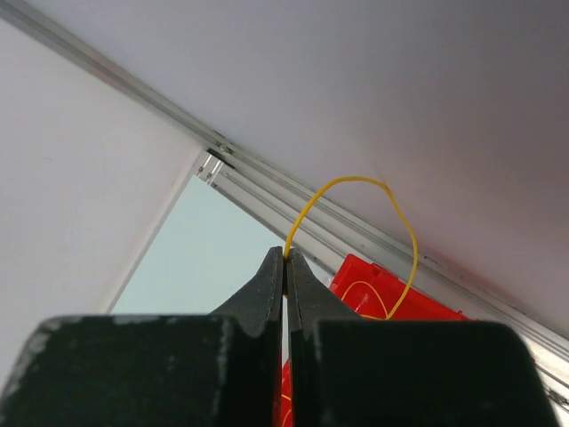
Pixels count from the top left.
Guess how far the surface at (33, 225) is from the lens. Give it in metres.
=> 0.525 m
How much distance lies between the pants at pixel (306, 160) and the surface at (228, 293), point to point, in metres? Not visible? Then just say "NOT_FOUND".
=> NOT_FOUND
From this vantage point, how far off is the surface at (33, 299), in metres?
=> 0.571 m
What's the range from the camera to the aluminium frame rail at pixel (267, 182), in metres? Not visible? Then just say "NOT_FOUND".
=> 0.591 m
